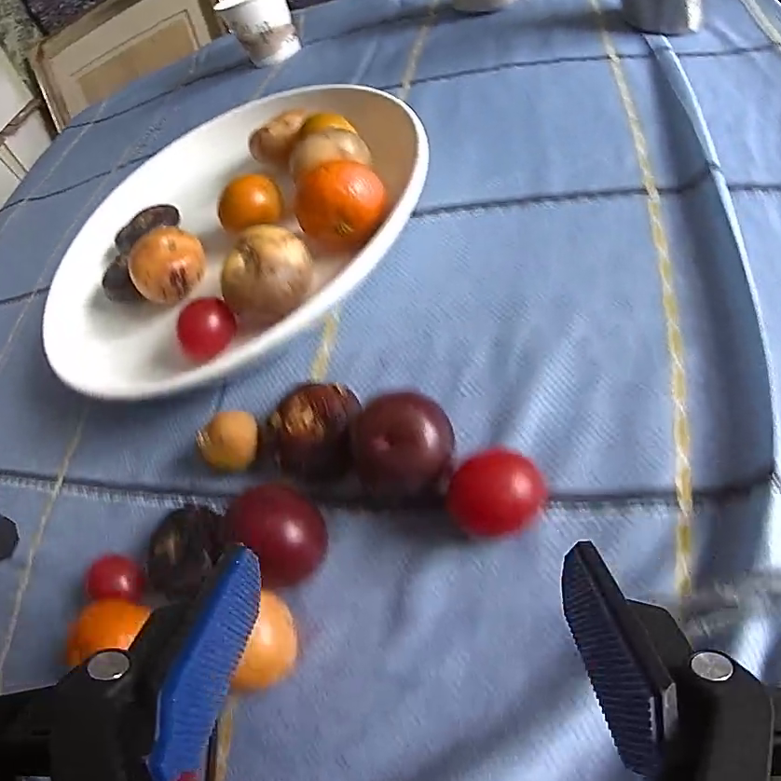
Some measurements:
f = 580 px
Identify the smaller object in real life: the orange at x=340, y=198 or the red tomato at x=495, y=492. The red tomato.
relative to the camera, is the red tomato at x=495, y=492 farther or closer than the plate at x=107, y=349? Closer.
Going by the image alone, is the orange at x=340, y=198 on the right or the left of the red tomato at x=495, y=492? Left.
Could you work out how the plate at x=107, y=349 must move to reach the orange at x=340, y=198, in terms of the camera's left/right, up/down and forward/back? 145 mm right / 64 mm up / 46 mm back.
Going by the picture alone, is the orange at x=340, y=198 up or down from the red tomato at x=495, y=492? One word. Up.
